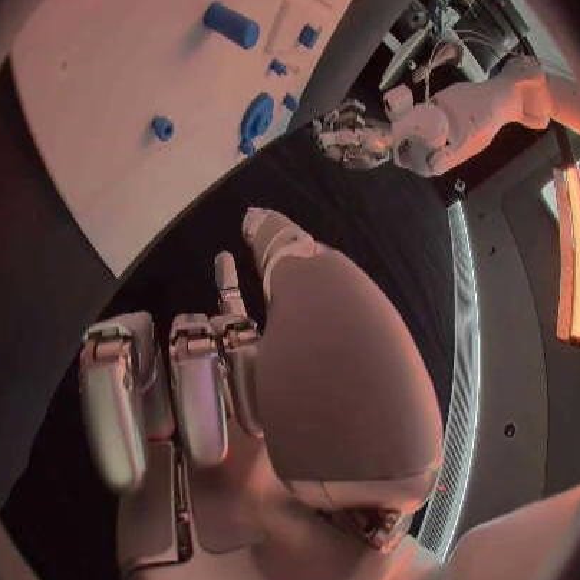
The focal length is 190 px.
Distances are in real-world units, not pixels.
The distance of the spot at (440, 198) from the spot at (441, 295) is about 142.1 cm.
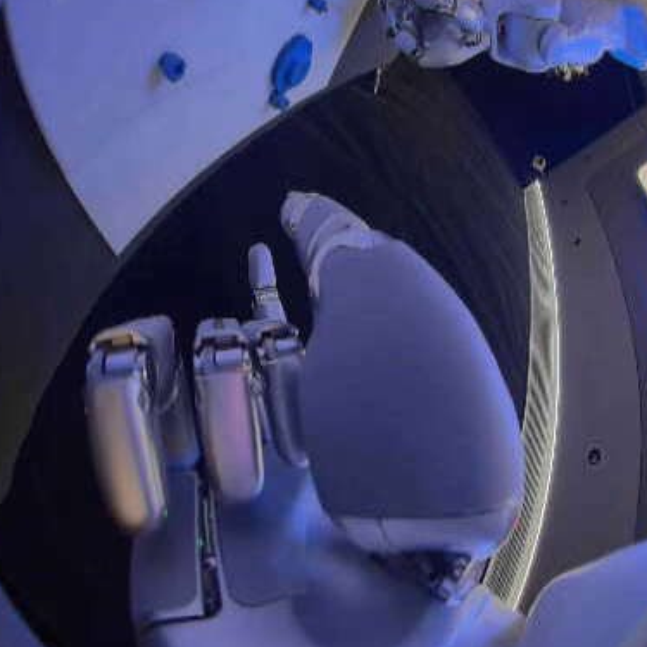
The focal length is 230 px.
The distance of the spot at (183, 144) from the spot at (502, 342) is about 151.0 cm.
